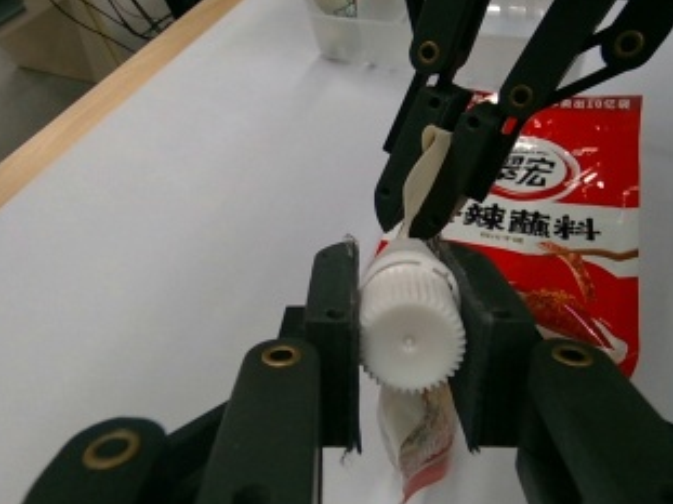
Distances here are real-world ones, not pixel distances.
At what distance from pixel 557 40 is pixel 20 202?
429 mm

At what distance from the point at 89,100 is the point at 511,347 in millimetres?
560

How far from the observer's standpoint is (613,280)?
25.9 centimetres

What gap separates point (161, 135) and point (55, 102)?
4.922 ft

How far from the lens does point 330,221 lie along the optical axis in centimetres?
33.7

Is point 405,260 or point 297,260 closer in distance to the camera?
point 405,260

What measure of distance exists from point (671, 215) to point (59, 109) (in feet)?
5.89

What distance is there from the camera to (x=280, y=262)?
320mm

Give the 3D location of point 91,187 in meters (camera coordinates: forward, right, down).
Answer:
(0.395, -0.203, -0.054)

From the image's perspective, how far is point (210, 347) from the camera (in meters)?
0.29

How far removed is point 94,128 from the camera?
44.7 centimetres

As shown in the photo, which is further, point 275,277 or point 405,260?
point 275,277

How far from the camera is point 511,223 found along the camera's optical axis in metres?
0.30

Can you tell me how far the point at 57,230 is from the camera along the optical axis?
0.37m

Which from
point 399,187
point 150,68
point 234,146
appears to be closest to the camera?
point 399,187

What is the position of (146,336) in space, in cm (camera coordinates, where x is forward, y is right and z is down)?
(29.9, -12.0, 5.3)

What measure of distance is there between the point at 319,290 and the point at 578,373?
46 millimetres

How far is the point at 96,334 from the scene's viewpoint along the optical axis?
0.30 meters

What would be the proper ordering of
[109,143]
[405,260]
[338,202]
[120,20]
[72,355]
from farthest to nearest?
1. [120,20]
2. [109,143]
3. [338,202]
4. [72,355]
5. [405,260]

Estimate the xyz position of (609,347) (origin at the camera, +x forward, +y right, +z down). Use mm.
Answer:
(235, 139, 49)

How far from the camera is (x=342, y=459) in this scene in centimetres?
22.8

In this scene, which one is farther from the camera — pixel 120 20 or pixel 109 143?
pixel 120 20

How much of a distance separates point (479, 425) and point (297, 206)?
0.929ft
